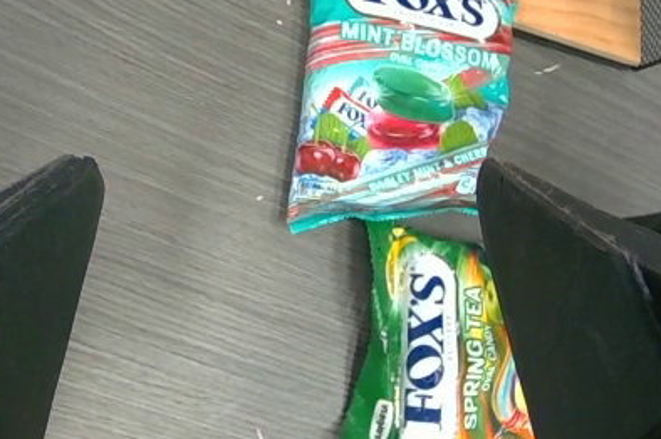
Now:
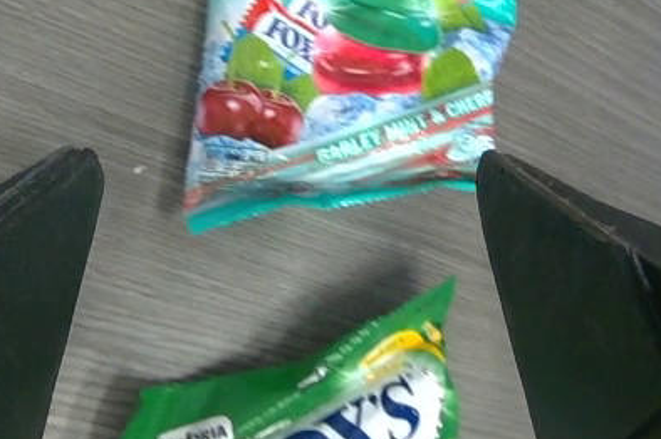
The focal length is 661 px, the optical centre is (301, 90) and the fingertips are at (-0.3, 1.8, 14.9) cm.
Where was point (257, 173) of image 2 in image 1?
[332, 197]
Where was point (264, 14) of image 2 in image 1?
[336, 99]
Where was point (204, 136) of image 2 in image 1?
[300, 174]
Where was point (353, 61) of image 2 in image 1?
[392, 128]
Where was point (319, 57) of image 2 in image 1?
[371, 126]
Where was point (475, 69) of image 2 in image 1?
[475, 134]
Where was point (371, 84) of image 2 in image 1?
[405, 143]
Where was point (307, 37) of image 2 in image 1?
[364, 113]
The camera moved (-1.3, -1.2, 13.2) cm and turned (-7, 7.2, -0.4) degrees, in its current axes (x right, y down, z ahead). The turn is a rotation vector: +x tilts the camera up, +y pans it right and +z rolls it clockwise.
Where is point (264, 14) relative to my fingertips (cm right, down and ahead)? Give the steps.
In image 1: (336, 99)
Lens distortion: small
Without the rotation = (336, 99) rotated by (7, -7.2, 0.4) degrees = (253, 18)
Shift in x = 253 - 264 = -11 px
Pixels from centre = 253 - 301 = -48 px
Depth = (focal length * move right - pixels from centre * move ahead) / shift = (661 * (-1.3) - (-48) * 13.2) / (-11) = (-859.3 - (-633.6)) / (-11) = -225.7 / (-11) = 20.5 cm
Right of the camera = (x - centre x) * depth / focal length = (264 - 301) * 20.5 / 661 = -1.1 cm
Down from the camera = (y - centre y) * depth / focal length = (14 - 90) * 20.5 / 661 = -2.4 cm
From the fingertips = (right, down, depth) - fingertips = (-1.1, -2.4, 20.5) - (-0.3, 1.8, 14.9) = (-0.8, -4.2, 5.6) cm
Between the fingers? no
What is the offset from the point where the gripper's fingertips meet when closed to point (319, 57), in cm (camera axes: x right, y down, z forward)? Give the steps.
In image 1: (371, 126)
Lens distortion: small
Without the rotation = (371, 126) rotated by (7, -7.2, 0.4) degrees = (288, 45)
Shift in x = 288 - 319 = -31 px
Pixels from centre = 288 - 301 = -13 px
Depth = (focal length * move right - pixels from centre * move ahead) / shift = (661 * (-1.3) - (-13) * 13.2) / (-31) = (-859.3 - (-171.6)) / (-31) = -687.7 / (-31) = 22.2 cm
Right of the camera = (x - centre x) * depth / focal length = (319 - 301) * 22.2 / 661 = 0.6 cm
Down from the camera = (y - centre y) * depth / focal length = (57 - 90) * 22.2 / 661 = -1.1 cm
From the fingertips = (right, down, depth) - fingertips = (0.6, -1.1, 22.2) - (-0.3, 1.8, 14.9) = (0.9, -2.9, 7.3) cm
Between the fingers? no
